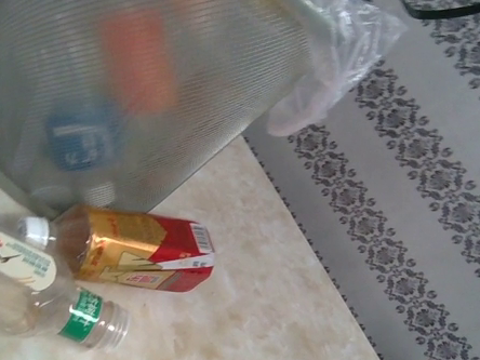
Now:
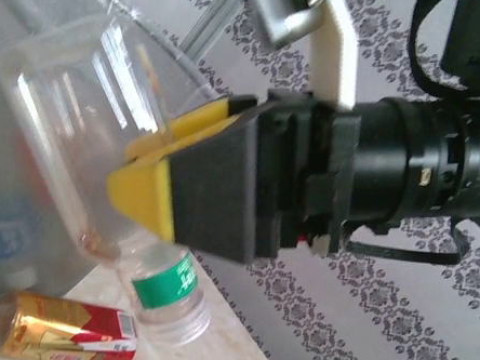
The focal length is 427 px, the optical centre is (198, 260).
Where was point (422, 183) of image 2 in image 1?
out of view
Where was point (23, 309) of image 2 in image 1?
[97, 229]
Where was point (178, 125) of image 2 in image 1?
out of view
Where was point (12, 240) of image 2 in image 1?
[92, 148]
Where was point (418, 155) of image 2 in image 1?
out of view
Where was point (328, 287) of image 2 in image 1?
[425, 230]
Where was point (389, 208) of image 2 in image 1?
moved
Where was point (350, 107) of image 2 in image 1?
moved
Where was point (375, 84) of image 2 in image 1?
out of view
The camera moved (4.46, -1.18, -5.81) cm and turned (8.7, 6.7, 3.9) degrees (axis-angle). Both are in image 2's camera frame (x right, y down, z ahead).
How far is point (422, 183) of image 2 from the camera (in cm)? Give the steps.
Match in image 1: out of view, so can't triangulate
Estimated depth ≈ 18.6 cm
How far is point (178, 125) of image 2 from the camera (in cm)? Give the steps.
Match in image 1: out of view, so can't triangulate
Estimated depth ≈ 22.4 cm
